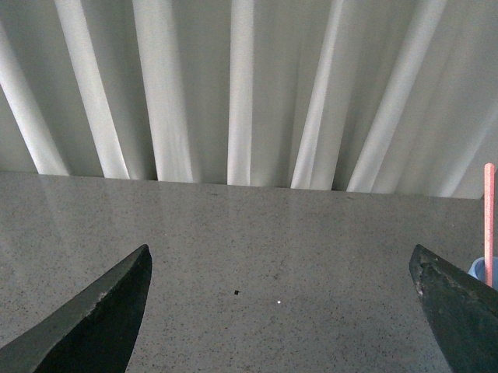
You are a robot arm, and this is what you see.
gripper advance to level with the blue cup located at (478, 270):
18 cm.
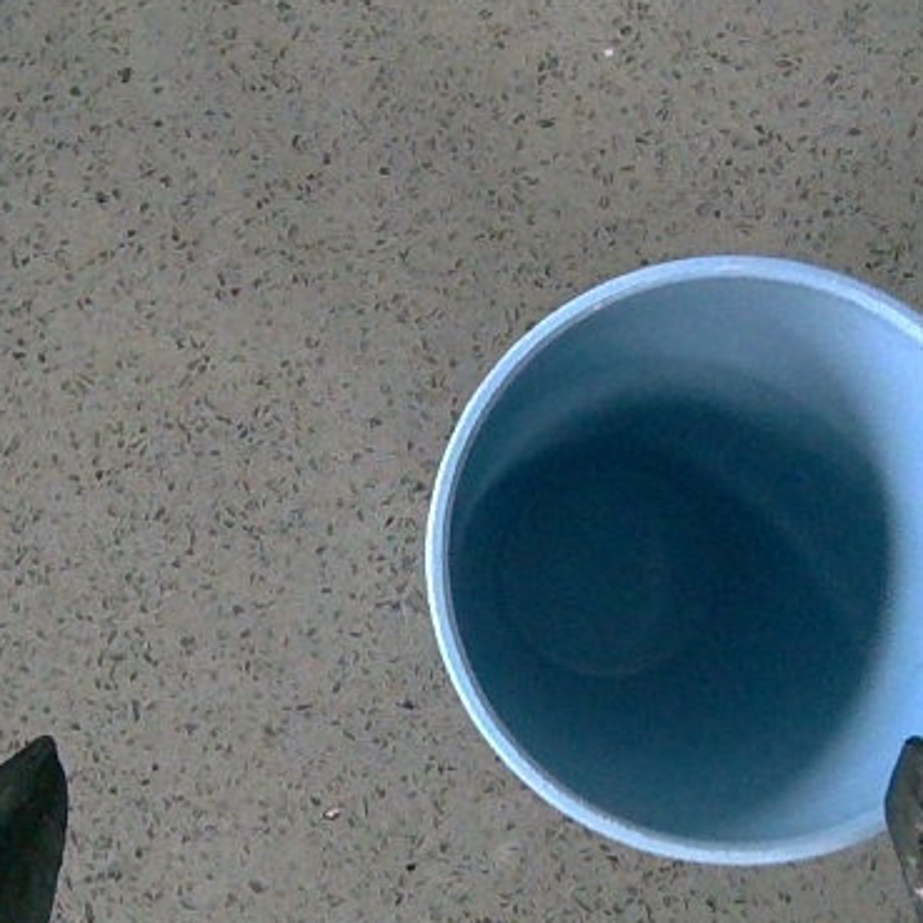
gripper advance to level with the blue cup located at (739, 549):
12 cm.
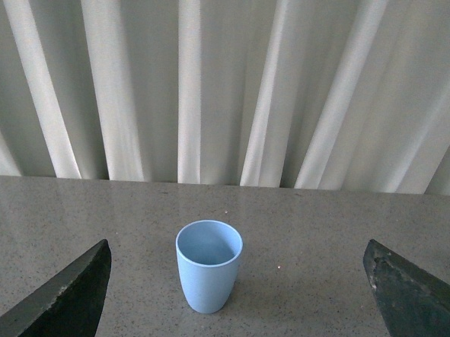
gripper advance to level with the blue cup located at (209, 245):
23 cm.
